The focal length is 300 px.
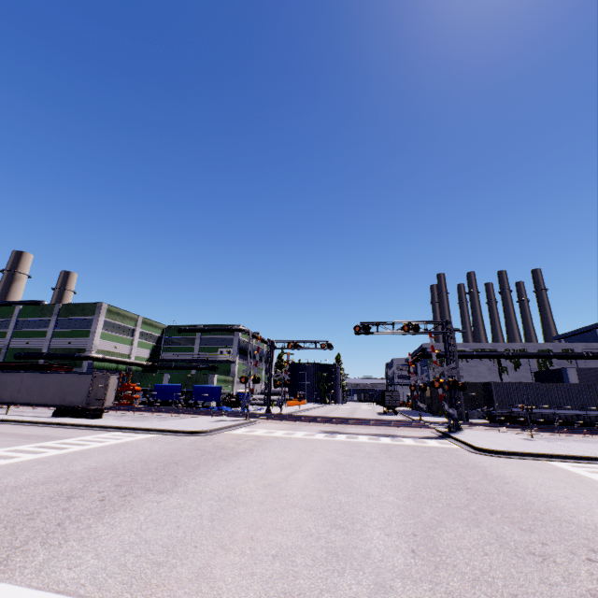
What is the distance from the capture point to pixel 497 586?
14.3 ft

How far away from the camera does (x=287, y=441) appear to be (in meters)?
17.0

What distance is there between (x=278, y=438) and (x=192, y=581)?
1446cm

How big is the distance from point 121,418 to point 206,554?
28.4 m

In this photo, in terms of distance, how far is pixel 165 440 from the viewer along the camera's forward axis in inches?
628

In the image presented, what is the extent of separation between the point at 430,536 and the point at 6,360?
63.9m

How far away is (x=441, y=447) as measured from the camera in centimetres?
1691

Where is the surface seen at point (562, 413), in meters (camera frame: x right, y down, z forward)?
(23.88, 10.35, 27.05)

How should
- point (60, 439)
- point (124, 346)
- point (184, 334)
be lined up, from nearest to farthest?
1. point (60, 439)
2. point (124, 346)
3. point (184, 334)

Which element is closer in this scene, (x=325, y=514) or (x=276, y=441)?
(x=325, y=514)

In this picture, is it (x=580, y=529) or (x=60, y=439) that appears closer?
(x=580, y=529)

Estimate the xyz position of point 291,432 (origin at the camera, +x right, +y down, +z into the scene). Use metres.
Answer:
(-0.50, 9.49, 21.31)

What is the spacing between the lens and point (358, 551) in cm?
520

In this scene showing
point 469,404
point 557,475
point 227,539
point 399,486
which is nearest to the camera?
point 227,539

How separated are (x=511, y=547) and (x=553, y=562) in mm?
633

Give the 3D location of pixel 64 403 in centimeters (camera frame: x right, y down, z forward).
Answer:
(-1939, 860, 2467)

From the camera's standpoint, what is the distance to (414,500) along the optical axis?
26.0 feet

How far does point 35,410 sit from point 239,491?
3662cm

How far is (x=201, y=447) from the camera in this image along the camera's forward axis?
47.4 ft

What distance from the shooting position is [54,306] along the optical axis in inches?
1905

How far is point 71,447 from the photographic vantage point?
13383 millimetres

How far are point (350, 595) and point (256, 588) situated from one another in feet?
4.24
